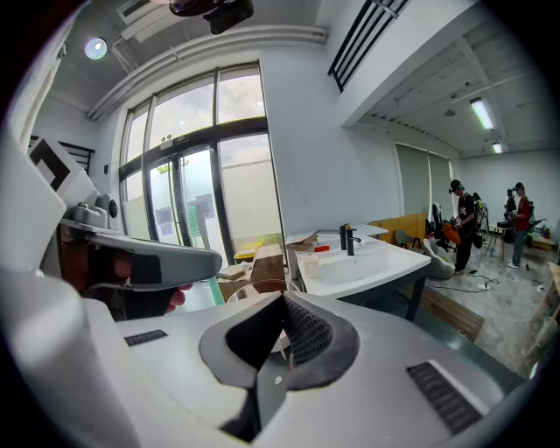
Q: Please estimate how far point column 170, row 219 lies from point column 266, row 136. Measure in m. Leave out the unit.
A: 2.32
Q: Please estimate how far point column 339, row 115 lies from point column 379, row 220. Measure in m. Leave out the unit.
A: 1.96
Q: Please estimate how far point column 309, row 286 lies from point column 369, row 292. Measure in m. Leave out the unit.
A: 0.28
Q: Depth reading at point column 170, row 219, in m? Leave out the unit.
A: 2.01
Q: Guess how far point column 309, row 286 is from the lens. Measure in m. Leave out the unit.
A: 0.57
